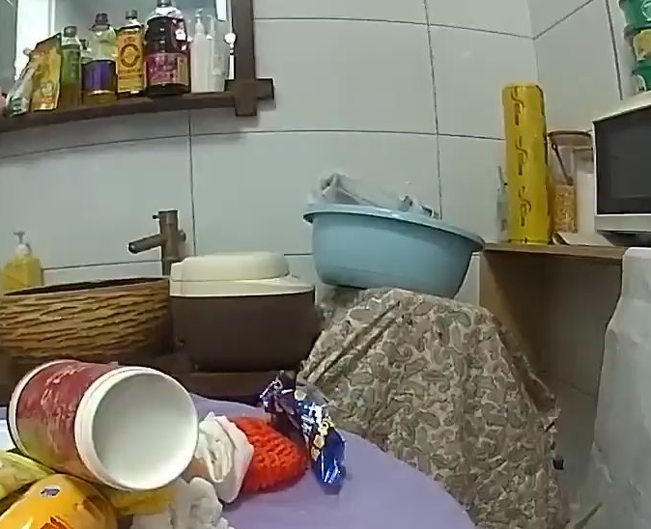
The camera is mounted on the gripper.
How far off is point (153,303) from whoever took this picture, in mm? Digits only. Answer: 1021
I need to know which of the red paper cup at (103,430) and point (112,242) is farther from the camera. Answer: point (112,242)
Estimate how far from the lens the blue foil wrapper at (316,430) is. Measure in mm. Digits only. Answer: 446
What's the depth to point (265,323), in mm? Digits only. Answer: 923
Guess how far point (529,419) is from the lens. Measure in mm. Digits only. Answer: 1019
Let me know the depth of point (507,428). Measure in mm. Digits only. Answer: 991
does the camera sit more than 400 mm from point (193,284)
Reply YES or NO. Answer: YES.
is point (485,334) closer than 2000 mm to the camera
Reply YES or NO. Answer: YES.
